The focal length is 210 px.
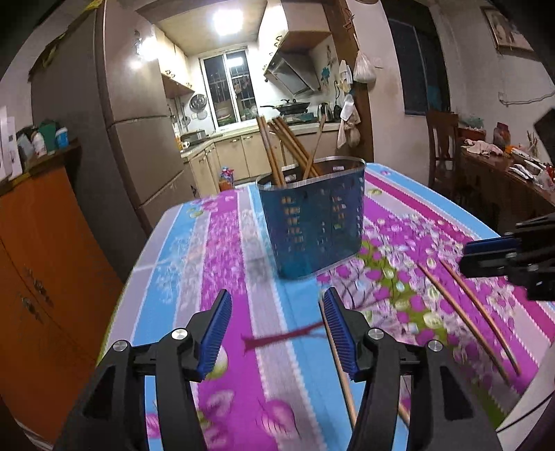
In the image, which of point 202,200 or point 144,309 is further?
point 202,200

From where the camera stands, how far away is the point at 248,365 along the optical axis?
0.676 feet

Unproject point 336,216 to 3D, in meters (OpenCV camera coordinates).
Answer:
(0.077, -0.025, 0.268)

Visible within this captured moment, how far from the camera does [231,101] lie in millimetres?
3006

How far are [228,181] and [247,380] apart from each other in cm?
270.9

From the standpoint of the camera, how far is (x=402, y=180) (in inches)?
21.46

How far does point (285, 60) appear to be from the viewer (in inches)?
65.76

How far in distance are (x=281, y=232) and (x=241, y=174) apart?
306.5 cm

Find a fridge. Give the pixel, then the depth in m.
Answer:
(132, 145), 0.654 m

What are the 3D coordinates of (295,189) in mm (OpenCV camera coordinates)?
(21, -51, 231)

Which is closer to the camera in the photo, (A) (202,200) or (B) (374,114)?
(A) (202,200)

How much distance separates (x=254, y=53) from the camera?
252.3cm

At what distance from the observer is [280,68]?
6.464 feet

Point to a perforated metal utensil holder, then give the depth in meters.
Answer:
(314, 215), 0.256 meters

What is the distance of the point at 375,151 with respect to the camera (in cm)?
141.2

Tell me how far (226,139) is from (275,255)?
2.99 metres

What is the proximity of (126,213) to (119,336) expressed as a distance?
0.65 metres

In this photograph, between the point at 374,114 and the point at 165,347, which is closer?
the point at 165,347

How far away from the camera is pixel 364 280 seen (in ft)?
0.92
